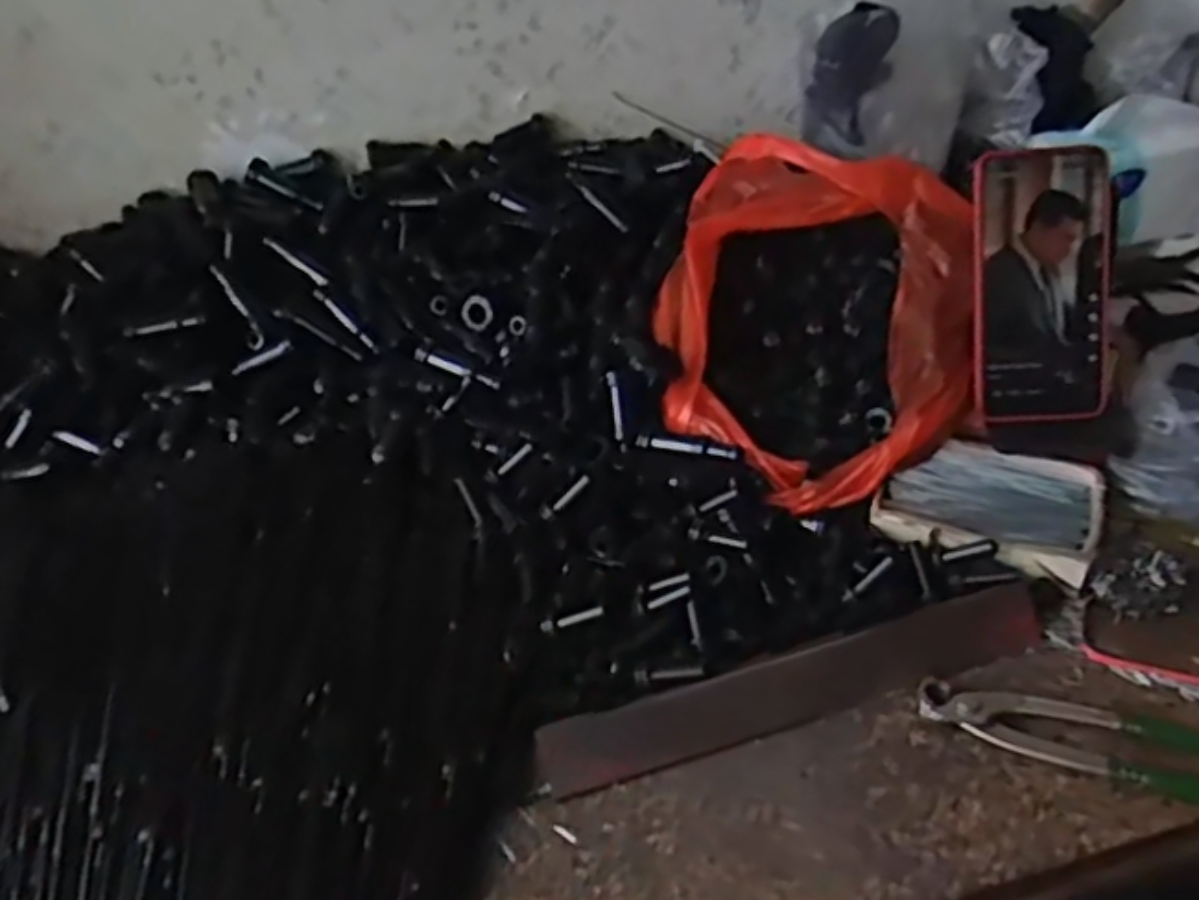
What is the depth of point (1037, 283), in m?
0.629
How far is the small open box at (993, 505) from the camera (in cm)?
64.1
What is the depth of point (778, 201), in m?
0.618
